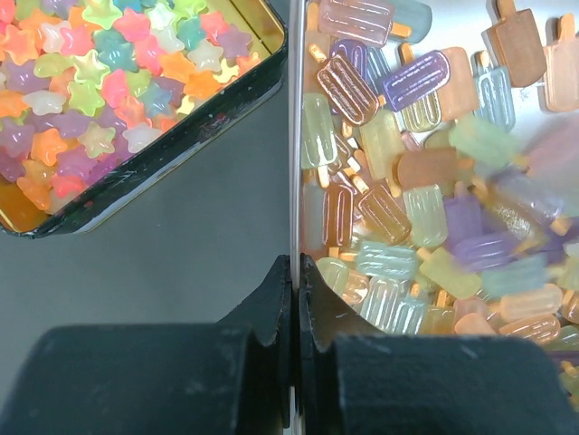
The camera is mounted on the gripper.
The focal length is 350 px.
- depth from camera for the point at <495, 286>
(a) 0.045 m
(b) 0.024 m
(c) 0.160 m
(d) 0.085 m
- c
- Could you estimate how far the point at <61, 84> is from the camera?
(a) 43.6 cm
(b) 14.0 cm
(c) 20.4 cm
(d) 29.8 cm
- c
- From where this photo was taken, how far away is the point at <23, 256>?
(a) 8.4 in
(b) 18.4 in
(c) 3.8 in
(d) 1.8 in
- a
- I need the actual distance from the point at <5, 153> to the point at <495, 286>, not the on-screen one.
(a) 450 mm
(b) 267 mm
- b
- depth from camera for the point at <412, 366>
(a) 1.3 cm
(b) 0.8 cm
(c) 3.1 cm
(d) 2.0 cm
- c
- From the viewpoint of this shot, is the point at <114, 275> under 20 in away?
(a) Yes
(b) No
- a
